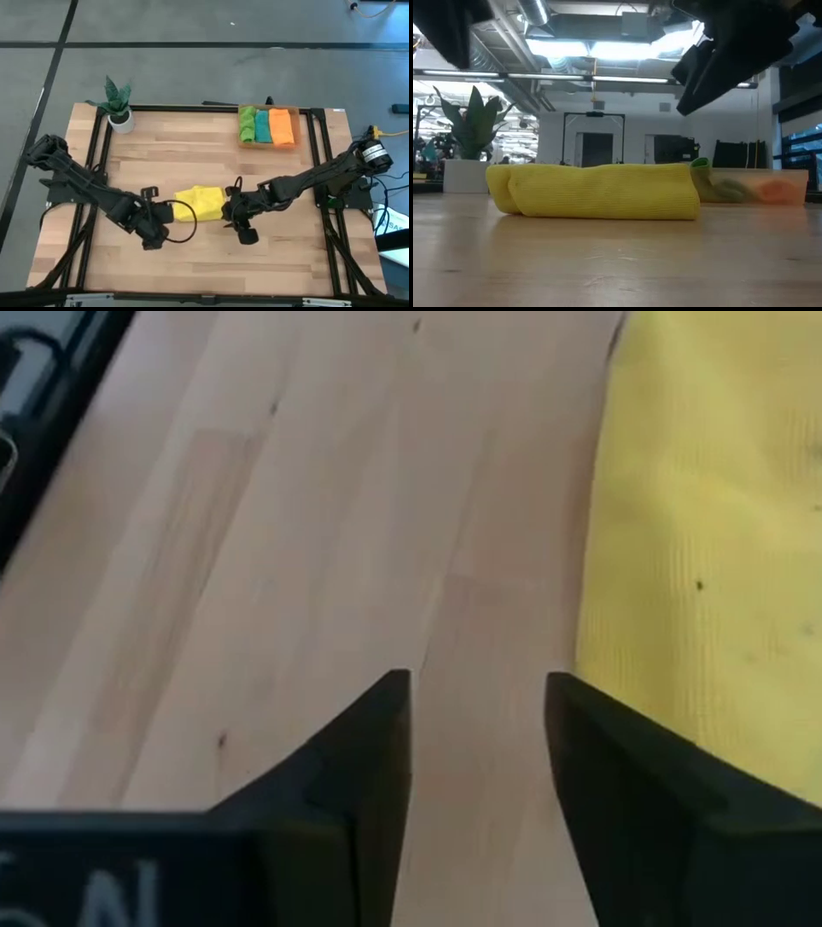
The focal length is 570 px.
**Teleop check: in the wrist view, should I jog up or down to line up with the yellow cloth @ (765, 562), and how far, in cm? Just the number. Count up as positive.**
1.0

**My fingers vs the yellow cloth @ (765, 562): how far apart, left to right, in cm? Just the number. Use signs: + is right.**
9.4

**how much further forward from fingertips to the yellow cloth @ (765, 562)
Report lengths in cm. Just the number.**
7.1

